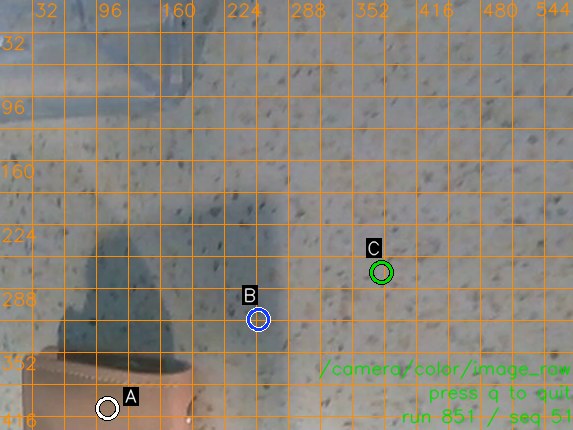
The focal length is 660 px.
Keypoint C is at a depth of 20.0 centimetres.
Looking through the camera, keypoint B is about 22.0 centimetres away.
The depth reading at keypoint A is 22.2 centimetres.
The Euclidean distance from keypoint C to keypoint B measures 4.6 centimetres.
